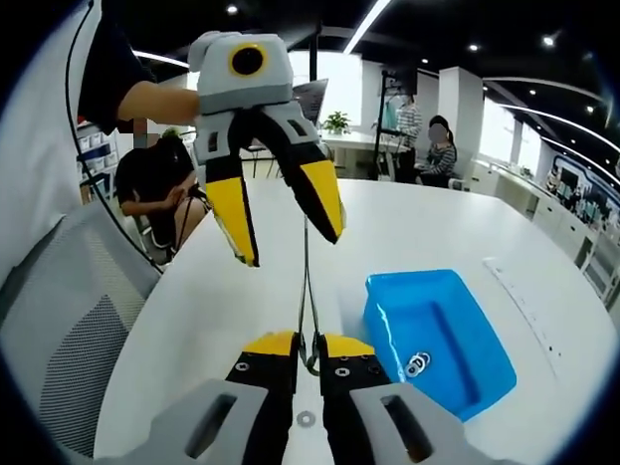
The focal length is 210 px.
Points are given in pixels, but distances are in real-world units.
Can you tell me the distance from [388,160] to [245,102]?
2216 millimetres

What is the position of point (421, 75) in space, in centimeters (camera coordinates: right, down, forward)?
(234.2, -335.1, 303.6)

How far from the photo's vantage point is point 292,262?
30.5cm

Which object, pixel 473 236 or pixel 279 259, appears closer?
pixel 279 259

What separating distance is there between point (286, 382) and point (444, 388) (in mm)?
184

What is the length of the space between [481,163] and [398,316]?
3.369m

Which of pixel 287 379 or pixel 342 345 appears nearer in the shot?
pixel 287 379

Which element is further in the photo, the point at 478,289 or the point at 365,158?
the point at 365,158

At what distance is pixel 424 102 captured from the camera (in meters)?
3.316

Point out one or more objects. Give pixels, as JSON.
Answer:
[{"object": "tweezers", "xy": [307, 279]}]

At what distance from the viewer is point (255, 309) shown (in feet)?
0.749

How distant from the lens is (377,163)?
2.117m

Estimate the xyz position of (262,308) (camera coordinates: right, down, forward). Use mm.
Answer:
(-56, 88, 230)

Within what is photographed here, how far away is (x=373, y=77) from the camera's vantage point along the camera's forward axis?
129.29 inches

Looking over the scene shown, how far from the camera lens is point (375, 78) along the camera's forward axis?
3.291m

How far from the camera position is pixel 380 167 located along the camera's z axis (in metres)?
2.167

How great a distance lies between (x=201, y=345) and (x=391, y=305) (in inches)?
8.56

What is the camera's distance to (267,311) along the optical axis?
227mm
